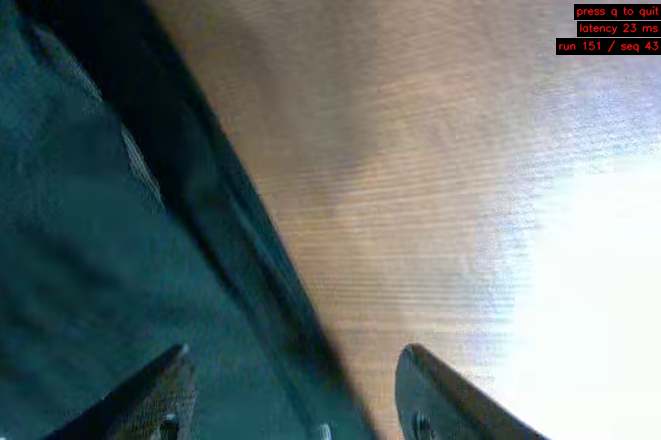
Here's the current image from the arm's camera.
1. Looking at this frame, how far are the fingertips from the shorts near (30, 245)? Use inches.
6.4 in
